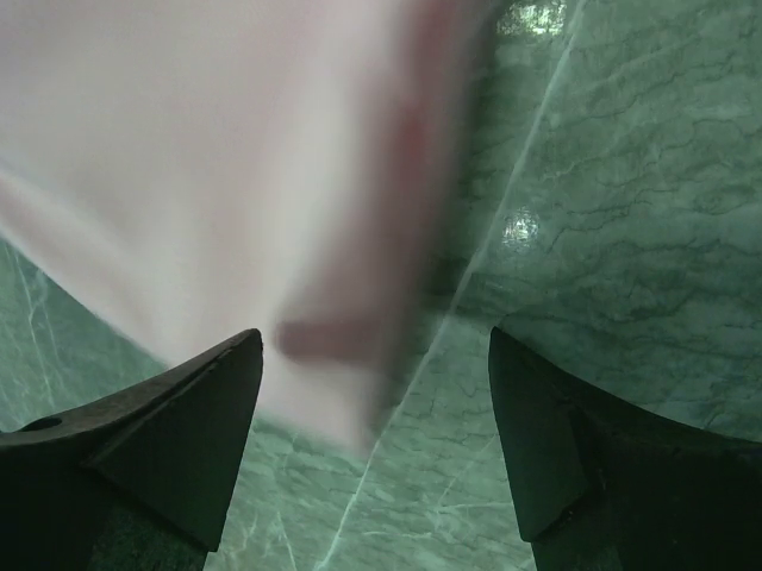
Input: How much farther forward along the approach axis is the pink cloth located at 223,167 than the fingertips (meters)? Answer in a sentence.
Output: The along-axis distance from the fingertips to the pink cloth located at 223,167 works out to 0.066 m.
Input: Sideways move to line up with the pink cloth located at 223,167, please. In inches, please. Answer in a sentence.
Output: Relative to the jaws, the side-to-side position of the pink cloth located at 223,167 is 2.3 in left.
